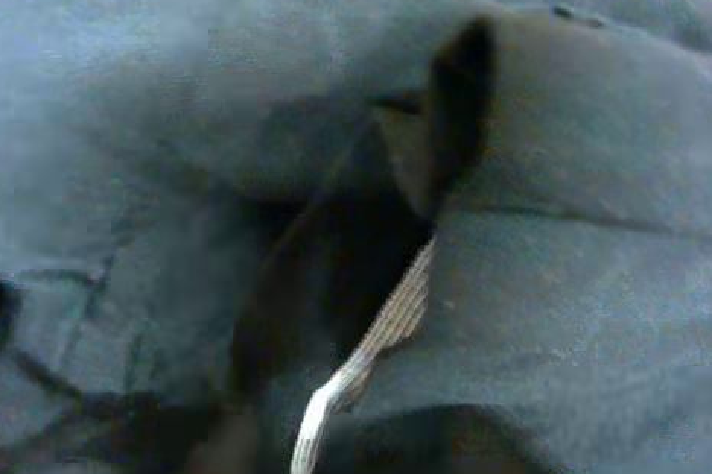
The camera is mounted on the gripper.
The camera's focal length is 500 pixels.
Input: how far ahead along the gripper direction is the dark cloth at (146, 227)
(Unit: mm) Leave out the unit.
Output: 35
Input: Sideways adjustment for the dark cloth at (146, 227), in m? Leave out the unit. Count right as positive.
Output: -0.048
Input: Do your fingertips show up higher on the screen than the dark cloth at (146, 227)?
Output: no
